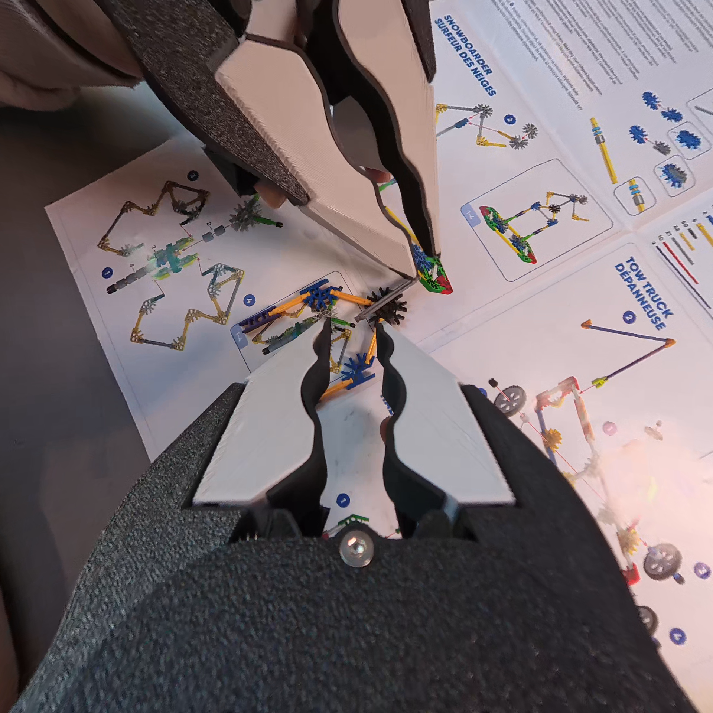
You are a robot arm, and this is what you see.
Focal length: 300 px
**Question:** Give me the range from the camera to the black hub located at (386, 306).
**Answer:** Estimated at 6.4 in.

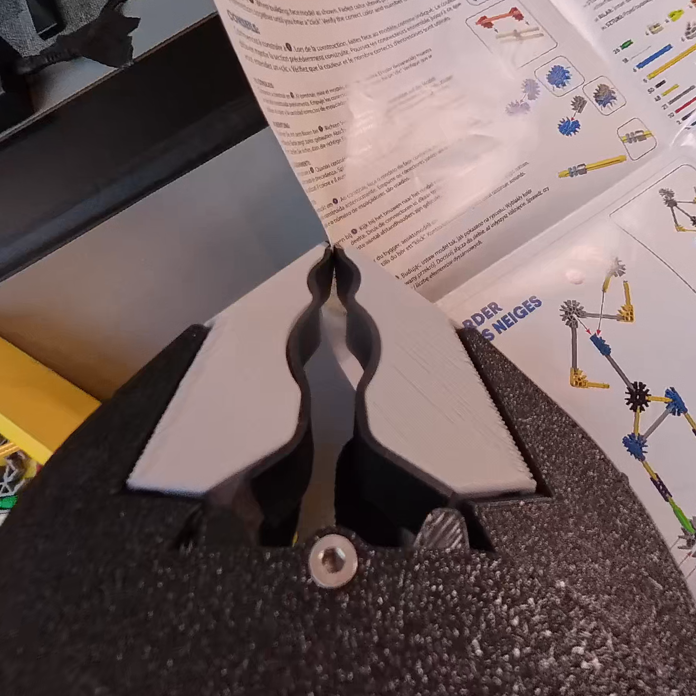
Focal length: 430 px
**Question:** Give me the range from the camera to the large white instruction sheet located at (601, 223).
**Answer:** Estimated at 7.7 in.

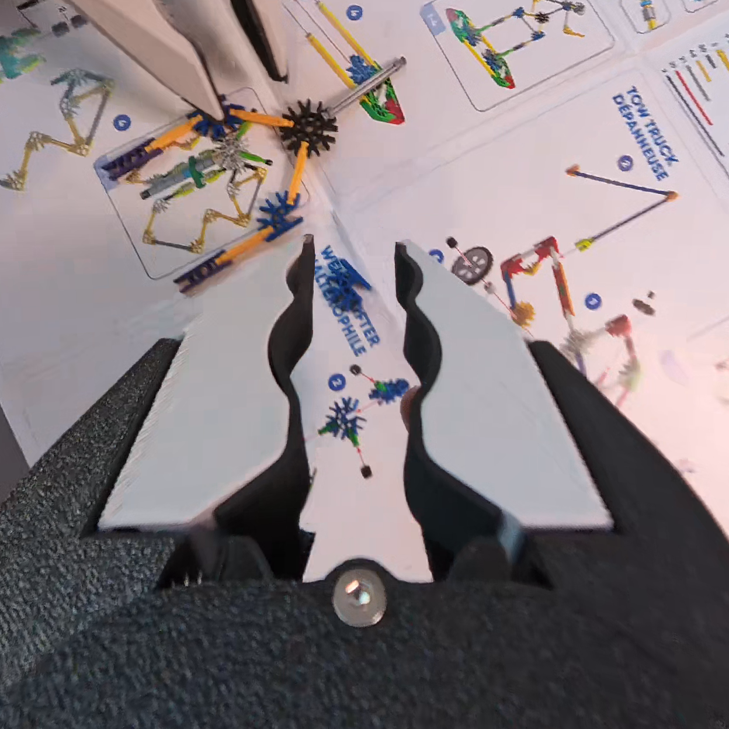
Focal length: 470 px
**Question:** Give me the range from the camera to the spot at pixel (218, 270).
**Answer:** Estimated at 7.0 in.

